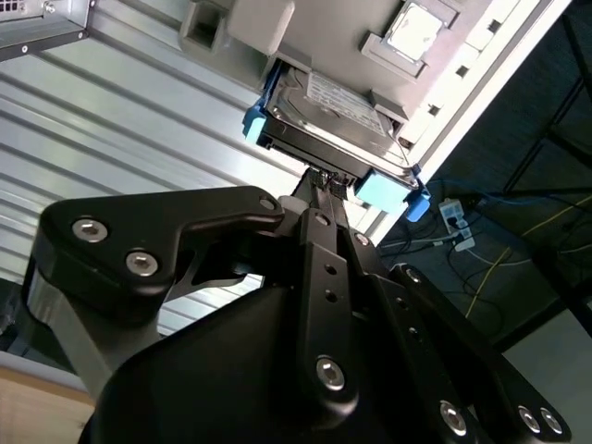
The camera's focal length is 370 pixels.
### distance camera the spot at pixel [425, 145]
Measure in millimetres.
362 millimetres from the camera.

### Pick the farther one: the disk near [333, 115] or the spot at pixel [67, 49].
The spot at pixel [67, 49] is farther.

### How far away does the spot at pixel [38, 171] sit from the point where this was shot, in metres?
0.403 metres or so.

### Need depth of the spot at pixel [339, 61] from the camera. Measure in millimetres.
316 millimetres, roughly.

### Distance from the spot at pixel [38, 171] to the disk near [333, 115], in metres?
0.353 metres

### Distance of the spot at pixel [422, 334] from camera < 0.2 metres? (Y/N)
Y

